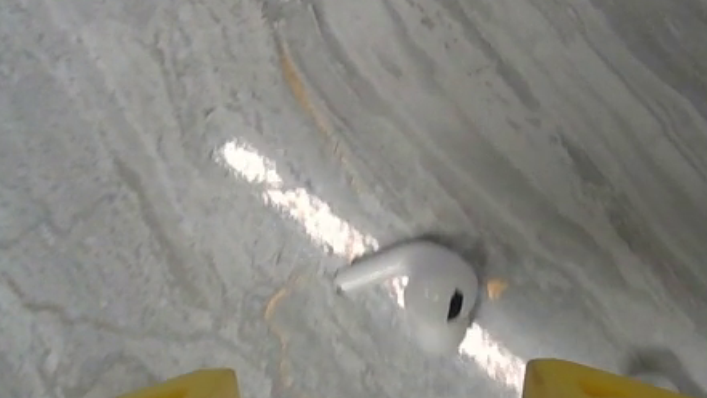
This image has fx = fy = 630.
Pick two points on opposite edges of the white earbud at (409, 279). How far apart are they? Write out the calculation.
Actual span ≈ 2.6 cm
Edges: (374, 255), (469, 320)
Span in the image = sqrt((469 - 374)^2 + (320 - 255)^2) = 115 px
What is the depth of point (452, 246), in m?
0.136
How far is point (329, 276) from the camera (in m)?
0.148
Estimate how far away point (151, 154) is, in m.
0.162
